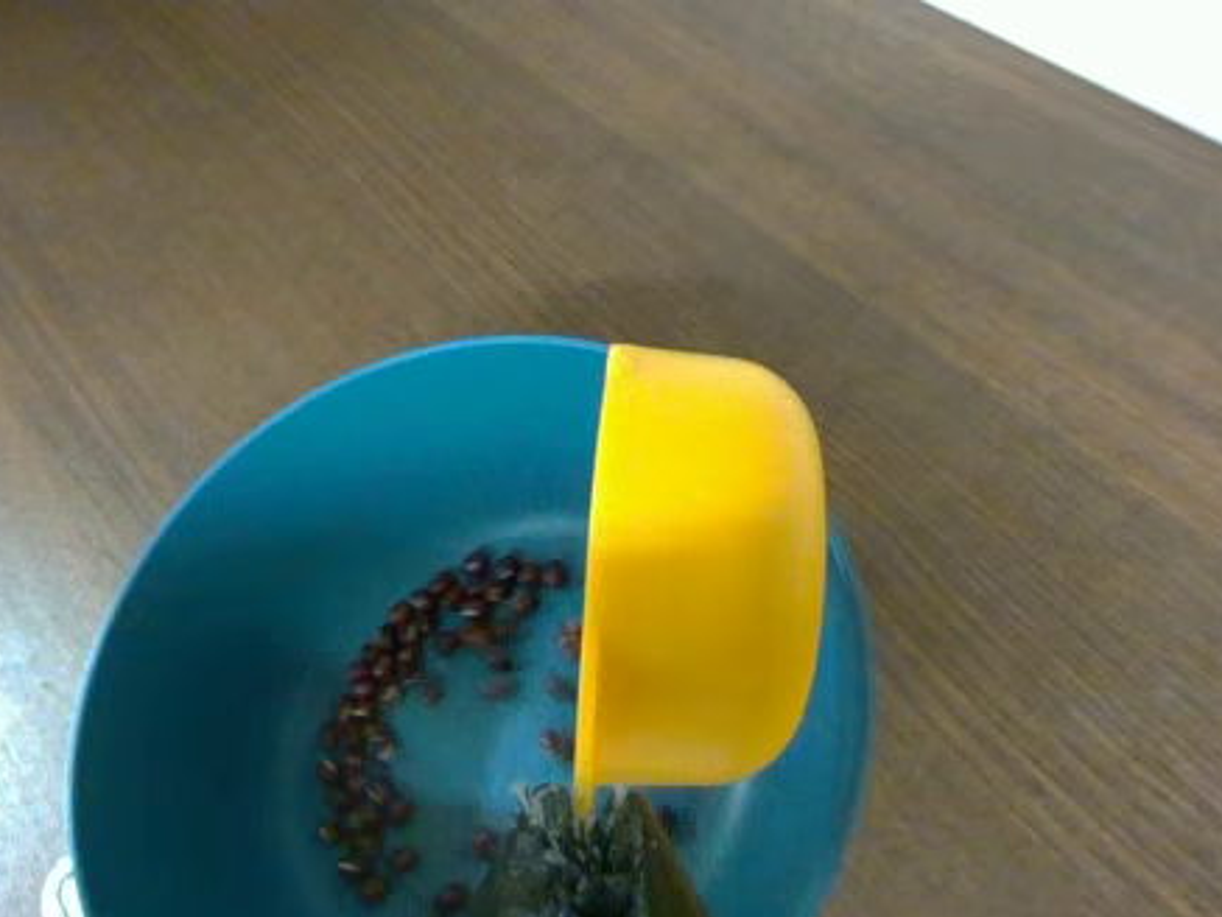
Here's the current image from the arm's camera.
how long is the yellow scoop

4.9 cm.

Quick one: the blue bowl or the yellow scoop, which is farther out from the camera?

The blue bowl.

